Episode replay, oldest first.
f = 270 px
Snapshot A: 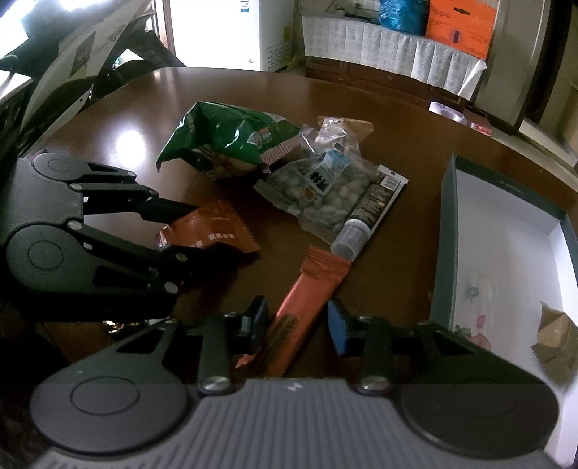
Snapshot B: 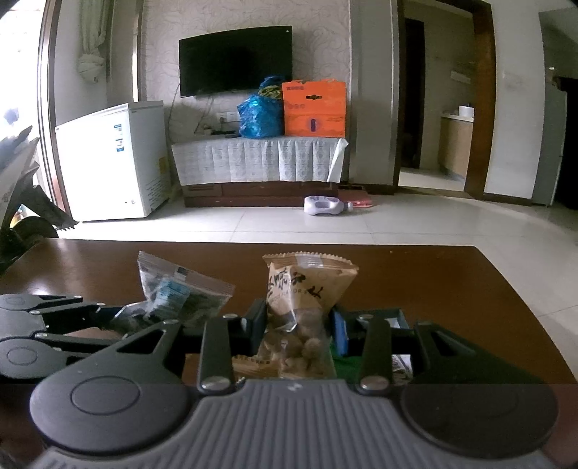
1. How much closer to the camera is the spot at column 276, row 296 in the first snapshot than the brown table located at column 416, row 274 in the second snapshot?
23.9 centimeters.
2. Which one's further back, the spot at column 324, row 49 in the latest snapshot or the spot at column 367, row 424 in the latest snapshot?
The spot at column 324, row 49 in the latest snapshot.
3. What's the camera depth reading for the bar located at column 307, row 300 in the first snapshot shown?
16.2 centimeters.
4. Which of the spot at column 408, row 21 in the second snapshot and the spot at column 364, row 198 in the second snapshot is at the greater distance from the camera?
The spot at column 408, row 21 in the second snapshot.
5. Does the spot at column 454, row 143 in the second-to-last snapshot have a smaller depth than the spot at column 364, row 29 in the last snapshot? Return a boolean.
True
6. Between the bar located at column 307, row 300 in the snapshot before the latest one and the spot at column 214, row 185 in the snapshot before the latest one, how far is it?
14.9 centimeters.
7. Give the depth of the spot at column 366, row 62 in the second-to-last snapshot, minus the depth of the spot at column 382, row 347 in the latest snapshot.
139.3 centimeters.
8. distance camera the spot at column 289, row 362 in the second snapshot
11.5 centimeters.
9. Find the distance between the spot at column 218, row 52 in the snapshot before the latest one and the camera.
163.5 centimeters.
